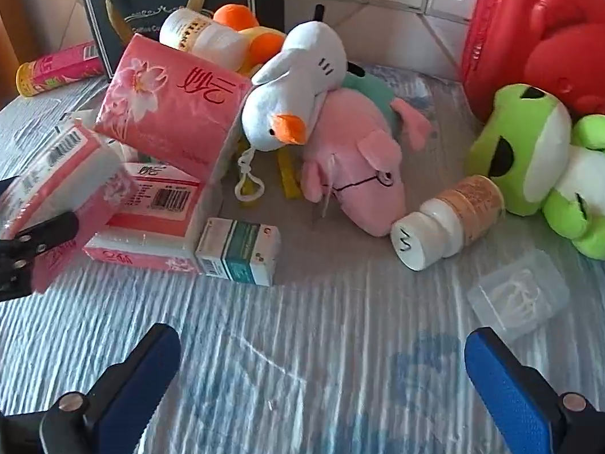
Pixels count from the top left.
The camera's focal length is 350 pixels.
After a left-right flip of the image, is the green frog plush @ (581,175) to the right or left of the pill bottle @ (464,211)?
Left
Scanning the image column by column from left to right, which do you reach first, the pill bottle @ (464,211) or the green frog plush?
The pill bottle
